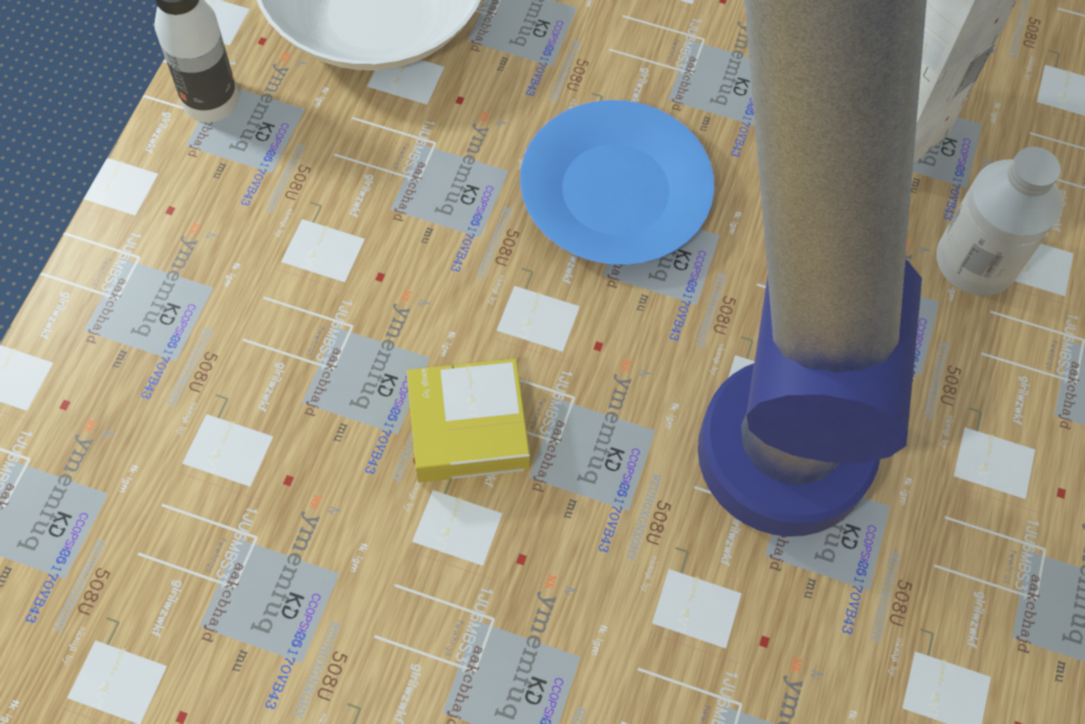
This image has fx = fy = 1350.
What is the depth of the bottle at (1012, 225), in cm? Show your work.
True size: about 5.8 cm
Opposite edges: (966, 195), (1039, 243)
Apparent size = sqrt((1039 - 966)^2 + (243 - 195)^2) = 87 px
Depth = focal length * true size / apparent size = 1350 * 5.8 / 87 = 90.0 cm
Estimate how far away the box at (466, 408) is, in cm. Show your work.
True size: about 7.6 cm
Opposite edges: (461, 363), (474, 475)
Apparent size = sqrt((474 - 461)^2 + (475 - 363)^2) = 113 px
Depth = focal length * true size / apparent size = 1350 * 7.6 / 113 = 90.8 cm
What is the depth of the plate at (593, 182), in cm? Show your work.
True size: about 14.1 cm
Opposite edges: (520, 182), (713, 182)
Apparent size = 713 - 520 = 193 px
Depth = focal length * true size / apparent size = 1350 * 14.1 / 193 = 98.6 cm
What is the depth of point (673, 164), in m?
1.004
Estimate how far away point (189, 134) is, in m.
1.013
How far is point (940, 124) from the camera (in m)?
0.990
